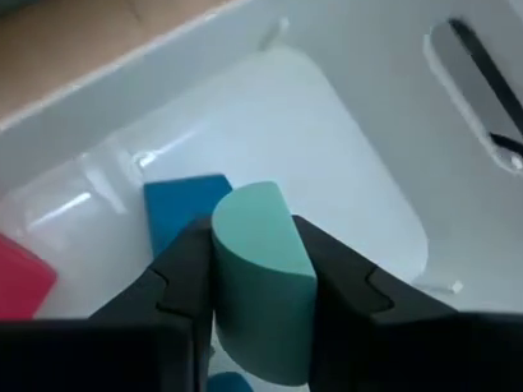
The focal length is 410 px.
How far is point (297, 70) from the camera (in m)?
0.18
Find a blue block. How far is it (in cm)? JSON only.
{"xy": [181, 199], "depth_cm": 14.2}
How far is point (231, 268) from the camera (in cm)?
7.8
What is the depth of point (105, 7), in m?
0.17
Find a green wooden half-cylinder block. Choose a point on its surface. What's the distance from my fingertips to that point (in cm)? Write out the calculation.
Where the fingertips would meet: pixel (247, 234), depth ≈ 10.9 cm
Green wooden half-cylinder block: pixel (265, 276), depth ≈ 7.3 cm
Forward = object depth − fingertip depth = 7.3 − 10.9 = -3.6 cm
Right of the fingertips ≈ 0.0 cm
Down from the fingertips ≈ 0.1 cm
Distance = √(forward² + right² + down²) = √((-3.6)² + 0.0² + 0.1²) = 3.6 cm
